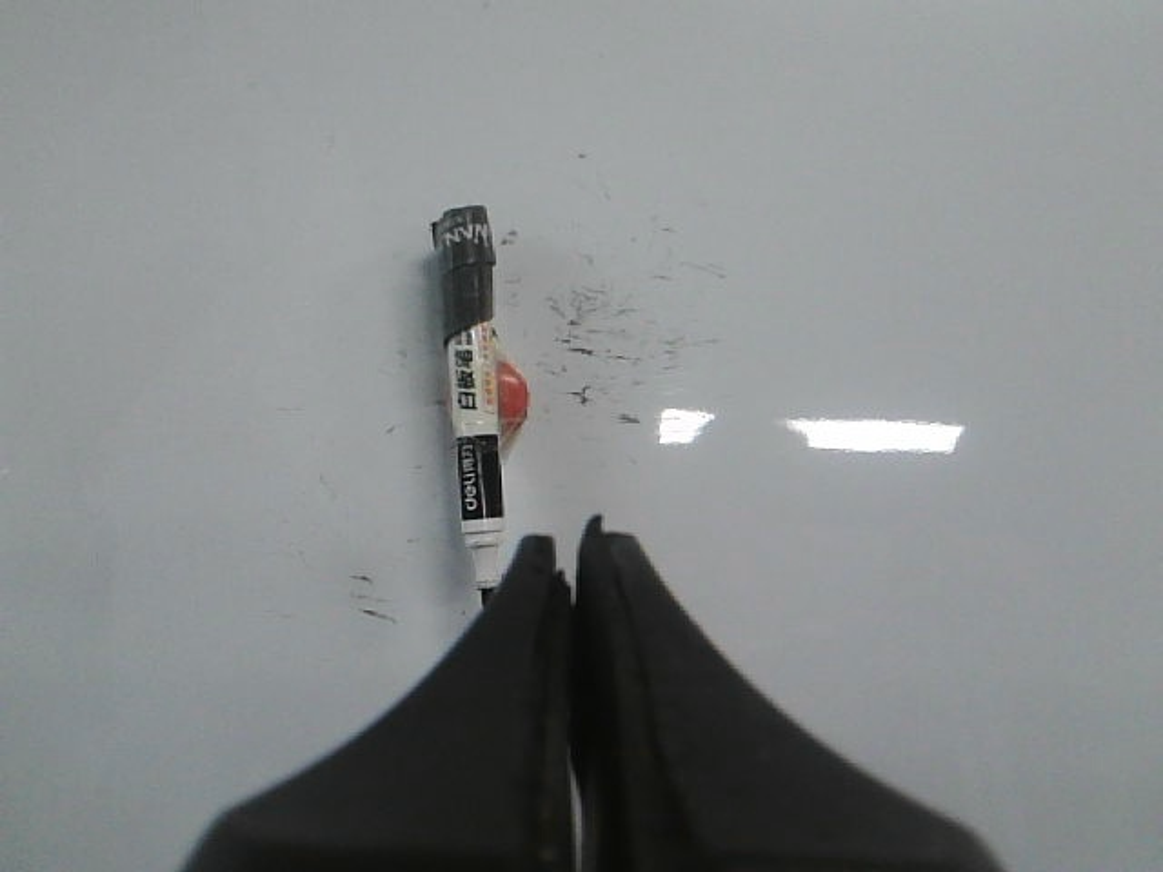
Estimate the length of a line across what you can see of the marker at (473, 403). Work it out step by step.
Physical span ~ 1.7 cm
Edge pixels: (449, 406), (498, 401)
Apparent span = sqrt((498 - 449)**2 + (406 - 401)**2) = 49 px
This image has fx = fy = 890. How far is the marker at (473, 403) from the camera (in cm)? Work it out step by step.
Depth = focal length * physical span / apparent span = 890 * 1.7 / 49 = 30.9 cm
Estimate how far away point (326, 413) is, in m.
0.328
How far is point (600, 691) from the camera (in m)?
0.094
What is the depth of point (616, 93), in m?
0.338
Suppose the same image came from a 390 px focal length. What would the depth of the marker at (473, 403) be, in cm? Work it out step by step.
Depth = focal length * physical span / apparent span = 390 * 1.7 / 49 = 13.5 cm
